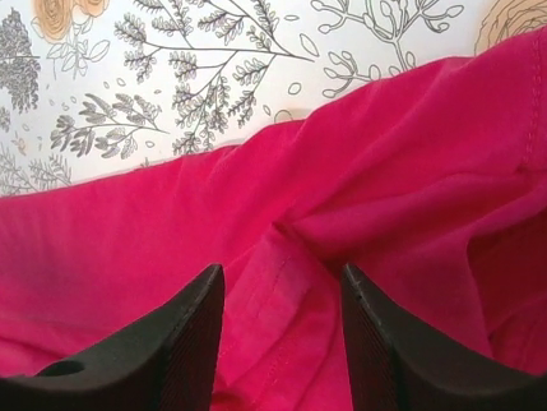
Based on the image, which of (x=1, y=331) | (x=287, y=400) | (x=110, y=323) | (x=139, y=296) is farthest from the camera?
(x=1, y=331)

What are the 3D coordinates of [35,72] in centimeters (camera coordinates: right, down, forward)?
(-14.8, -8.2, 31.2)

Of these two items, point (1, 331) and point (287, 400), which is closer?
point (287, 400)

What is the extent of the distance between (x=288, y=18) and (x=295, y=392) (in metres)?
0.150

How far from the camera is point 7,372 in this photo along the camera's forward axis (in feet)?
1.339

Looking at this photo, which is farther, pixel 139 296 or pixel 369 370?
pixel 139 296

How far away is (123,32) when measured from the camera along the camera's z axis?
0.253 meters

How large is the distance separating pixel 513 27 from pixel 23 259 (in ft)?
1.124

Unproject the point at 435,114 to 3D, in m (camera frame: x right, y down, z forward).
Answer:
(0.047, -0.026, 0.143)

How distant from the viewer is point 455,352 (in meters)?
0.081

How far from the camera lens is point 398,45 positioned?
0.544 feet

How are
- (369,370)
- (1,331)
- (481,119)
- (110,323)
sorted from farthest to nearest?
(1,331), (110,323), (481,119), (369,370)

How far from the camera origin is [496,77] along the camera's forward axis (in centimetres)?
13.0

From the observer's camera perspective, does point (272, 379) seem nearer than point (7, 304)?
Yes

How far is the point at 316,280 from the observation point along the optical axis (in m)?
0.182

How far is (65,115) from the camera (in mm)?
300

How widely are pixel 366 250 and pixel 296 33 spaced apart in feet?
0.281

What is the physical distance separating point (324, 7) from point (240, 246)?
0.330ft

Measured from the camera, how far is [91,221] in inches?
11.43

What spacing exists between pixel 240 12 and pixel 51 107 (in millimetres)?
161

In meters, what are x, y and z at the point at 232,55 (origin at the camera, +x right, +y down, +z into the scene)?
(-0.017, -0.063, 0.211)

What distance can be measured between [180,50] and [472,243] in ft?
0.502

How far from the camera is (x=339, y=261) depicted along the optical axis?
179 mm
